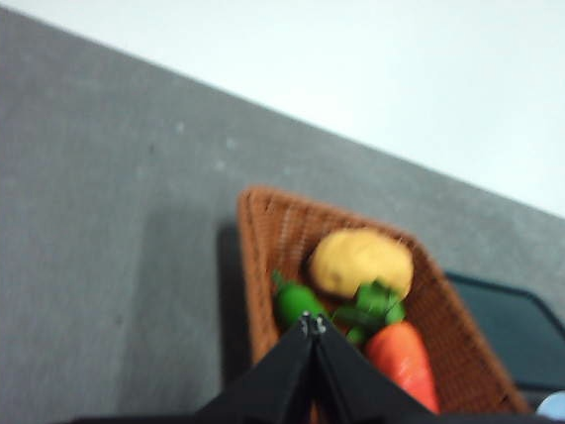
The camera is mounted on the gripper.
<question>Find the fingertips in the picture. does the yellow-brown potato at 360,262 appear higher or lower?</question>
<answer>The yellow-brown potato at 360,262 is higher in the picture.</answer>
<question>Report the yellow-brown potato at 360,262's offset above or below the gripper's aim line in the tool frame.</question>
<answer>For the arm to point straight at the yellow-brown potato at 360,262, its up/down shift in the gripper's frame is 73 mm down.</answer>
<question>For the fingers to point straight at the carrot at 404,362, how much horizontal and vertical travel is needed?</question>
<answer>The horizontal and vertical correction to target the carrot at 404,362 is 63 mm to the right and 119 mm down.</answer>
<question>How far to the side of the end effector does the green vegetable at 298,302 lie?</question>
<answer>The lateral move that lines the hand up with the green vegetable at 298,302 is 11 mm to the left.</answer>
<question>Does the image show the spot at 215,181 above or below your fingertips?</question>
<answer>In the image, the spot at 215,181 is above the fingertips.</answer>
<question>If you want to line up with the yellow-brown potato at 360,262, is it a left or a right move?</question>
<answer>In the photo, the yellow-brown potato at 360,262 is found to the right of the gripper.</answer>
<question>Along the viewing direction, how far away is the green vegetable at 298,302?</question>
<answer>As far as I can tell, the green vegetable at 298,302 is 321 mm from the camera.</answer>
